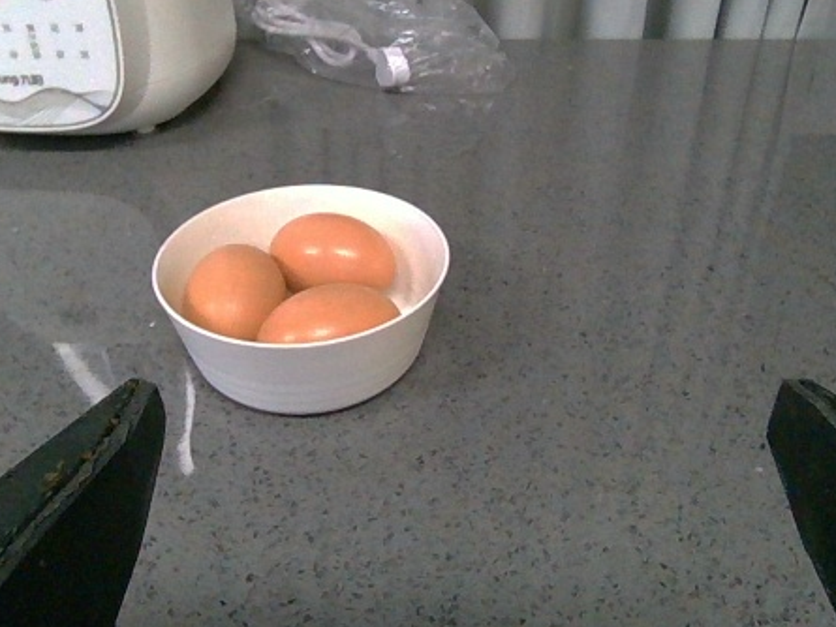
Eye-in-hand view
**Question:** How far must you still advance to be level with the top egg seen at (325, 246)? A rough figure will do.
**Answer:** around 8 in

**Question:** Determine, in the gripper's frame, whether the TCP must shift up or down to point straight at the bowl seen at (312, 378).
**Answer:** down

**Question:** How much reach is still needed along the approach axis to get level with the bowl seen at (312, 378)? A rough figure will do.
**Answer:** around 5 in

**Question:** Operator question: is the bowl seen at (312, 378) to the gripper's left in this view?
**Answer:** yes

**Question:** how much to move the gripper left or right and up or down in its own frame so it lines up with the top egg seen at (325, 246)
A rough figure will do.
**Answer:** left by 1 in, then down by 4 in

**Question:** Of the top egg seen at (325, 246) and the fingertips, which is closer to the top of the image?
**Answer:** the top egg seen at (325, 246)

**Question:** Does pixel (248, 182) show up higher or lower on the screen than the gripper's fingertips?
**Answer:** higher

